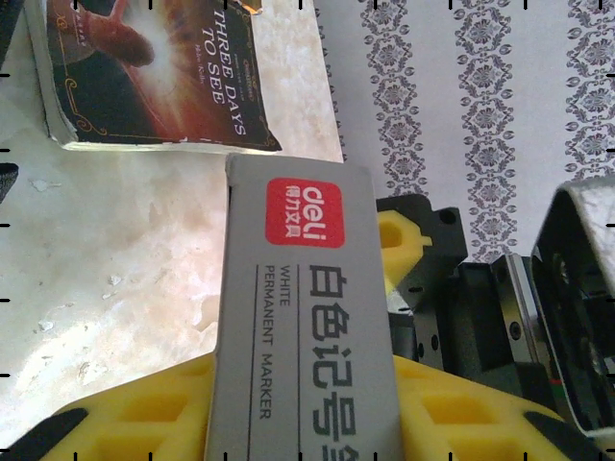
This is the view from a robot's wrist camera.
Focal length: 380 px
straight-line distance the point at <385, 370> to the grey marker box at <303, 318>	1.7 centimeters
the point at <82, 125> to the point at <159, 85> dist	7.6 centimeters
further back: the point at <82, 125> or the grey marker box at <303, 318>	The point at <82, 125>
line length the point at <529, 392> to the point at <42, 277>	23.2 centimeters
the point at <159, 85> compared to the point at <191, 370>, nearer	The point at <191, 370>
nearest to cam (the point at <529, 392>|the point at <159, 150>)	The point at <529, 392>
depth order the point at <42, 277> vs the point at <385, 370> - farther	The point at <42, 277>
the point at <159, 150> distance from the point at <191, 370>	23.7 centimeters
